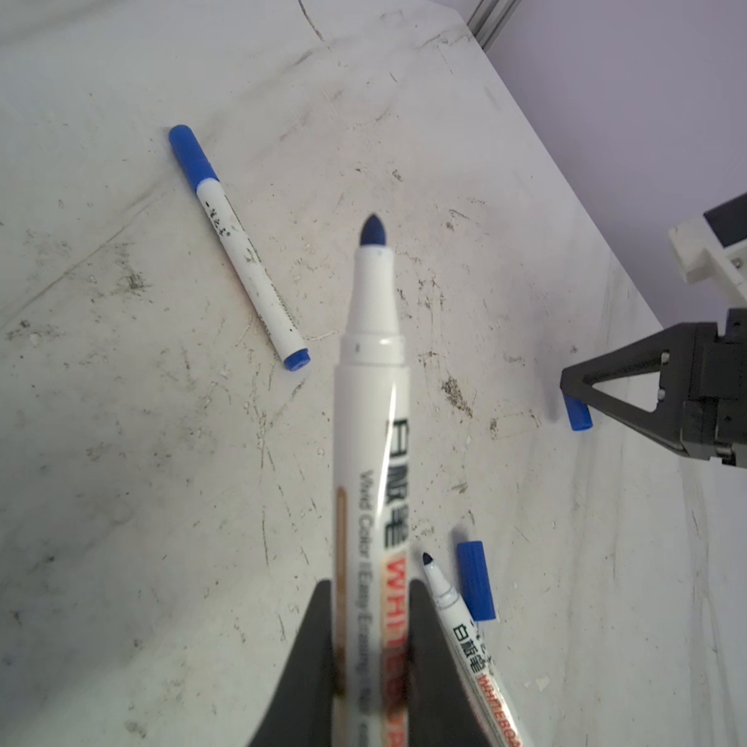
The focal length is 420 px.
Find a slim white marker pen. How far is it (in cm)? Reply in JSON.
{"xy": [369, 714], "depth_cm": 6.1}
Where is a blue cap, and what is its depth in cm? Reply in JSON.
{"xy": [473, 566], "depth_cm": 21.5}
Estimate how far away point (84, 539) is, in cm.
14.9
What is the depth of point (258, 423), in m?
0.20
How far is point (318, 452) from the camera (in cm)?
20.6
